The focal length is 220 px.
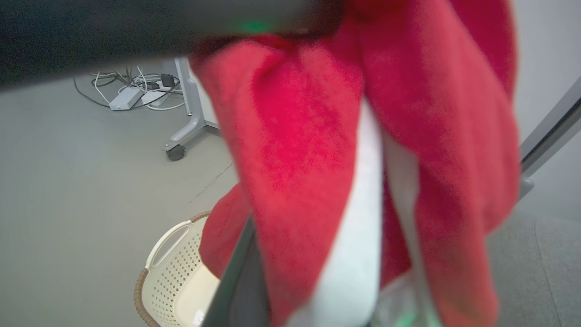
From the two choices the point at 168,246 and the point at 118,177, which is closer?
the point at 168,246

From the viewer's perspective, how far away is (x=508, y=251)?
0.995 feet

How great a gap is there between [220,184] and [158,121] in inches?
20.23

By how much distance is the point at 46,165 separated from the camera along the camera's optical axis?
30.02 inches

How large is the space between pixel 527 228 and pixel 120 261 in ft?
2.730

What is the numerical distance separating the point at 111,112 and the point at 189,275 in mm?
938

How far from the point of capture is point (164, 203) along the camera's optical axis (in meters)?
0.683

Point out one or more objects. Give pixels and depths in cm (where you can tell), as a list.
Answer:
- basket (177, 268): 47.6 cm
- grey floor (91, 181): 72.6 cm
- fabric (308, 136)

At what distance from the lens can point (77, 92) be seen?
3.785 feet

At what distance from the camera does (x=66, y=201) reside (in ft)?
2.171

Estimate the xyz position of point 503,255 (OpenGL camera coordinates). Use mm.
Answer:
(314, -136, -306)

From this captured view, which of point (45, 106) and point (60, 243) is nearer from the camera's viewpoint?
point (60, 243)

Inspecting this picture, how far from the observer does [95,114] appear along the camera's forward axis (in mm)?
1012

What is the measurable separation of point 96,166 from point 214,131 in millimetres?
437

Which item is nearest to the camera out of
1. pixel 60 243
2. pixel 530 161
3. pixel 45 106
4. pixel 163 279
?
pixel 163 279

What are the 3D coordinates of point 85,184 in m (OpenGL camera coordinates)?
(-0.674, -0.072, -0.716)

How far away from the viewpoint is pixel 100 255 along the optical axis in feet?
1.821

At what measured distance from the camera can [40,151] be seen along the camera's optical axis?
0.812 meters
